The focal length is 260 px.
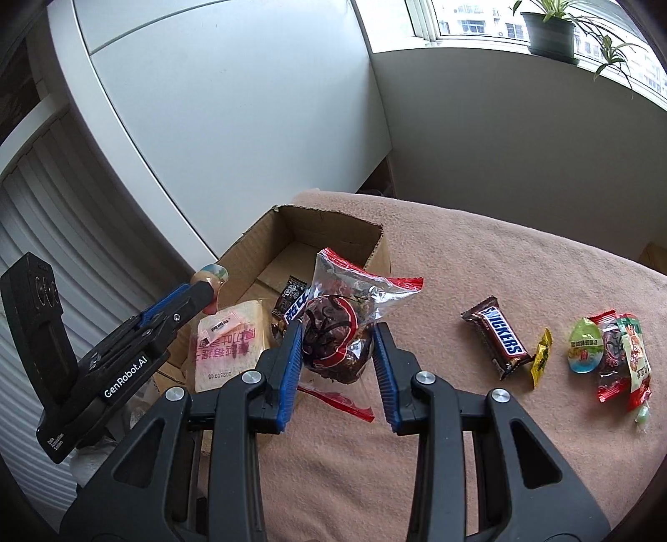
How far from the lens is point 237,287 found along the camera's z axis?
307mm

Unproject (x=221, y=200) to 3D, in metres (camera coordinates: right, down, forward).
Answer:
(-0.165, -0.091, 0.340)

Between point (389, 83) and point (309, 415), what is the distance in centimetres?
74.4

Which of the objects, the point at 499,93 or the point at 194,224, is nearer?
the point at 194,224

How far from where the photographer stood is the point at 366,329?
0.353 ft

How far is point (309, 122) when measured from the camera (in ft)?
1.442

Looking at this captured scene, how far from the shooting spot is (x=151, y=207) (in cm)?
24.8

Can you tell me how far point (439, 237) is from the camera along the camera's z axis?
0.933 feet

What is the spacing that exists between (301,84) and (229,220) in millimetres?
285

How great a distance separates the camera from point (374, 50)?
0.511m

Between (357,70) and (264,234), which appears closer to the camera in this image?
(264,234)

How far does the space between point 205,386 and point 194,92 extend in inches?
13.73

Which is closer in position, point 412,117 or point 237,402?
point 237,402

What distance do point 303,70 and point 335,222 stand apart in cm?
34.1

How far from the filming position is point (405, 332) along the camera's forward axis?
225 mm

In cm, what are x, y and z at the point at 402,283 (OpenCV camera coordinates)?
(3.2, 1.0, 12.1)

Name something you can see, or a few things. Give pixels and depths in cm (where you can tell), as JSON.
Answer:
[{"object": "pink cloth", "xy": [500, 267], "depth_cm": 23.4}, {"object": "yellow candy", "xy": [541, 356], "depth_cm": 14.9}, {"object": "green jelly cup", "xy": [584, 343]}]

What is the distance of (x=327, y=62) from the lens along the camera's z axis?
422 mm
